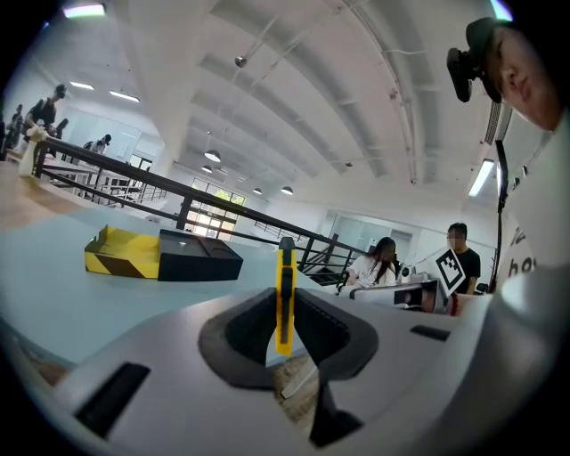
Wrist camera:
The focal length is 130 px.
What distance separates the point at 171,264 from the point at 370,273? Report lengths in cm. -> 169.0 cm.
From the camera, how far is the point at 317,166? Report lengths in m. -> 5.167 m.
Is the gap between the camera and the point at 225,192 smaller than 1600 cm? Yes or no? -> Yes.
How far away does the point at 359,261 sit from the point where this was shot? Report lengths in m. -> 1.491 m.
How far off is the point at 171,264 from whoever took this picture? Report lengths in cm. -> 27.2 cm.
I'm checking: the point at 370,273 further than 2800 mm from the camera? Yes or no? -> No.
